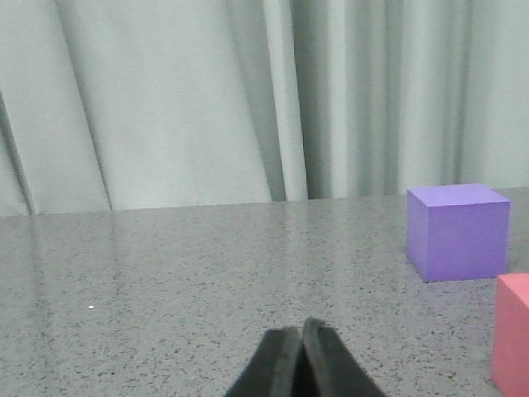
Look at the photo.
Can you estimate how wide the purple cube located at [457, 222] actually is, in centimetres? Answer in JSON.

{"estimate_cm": 7.7}

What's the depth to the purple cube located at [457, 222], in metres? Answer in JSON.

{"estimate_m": 0.393}

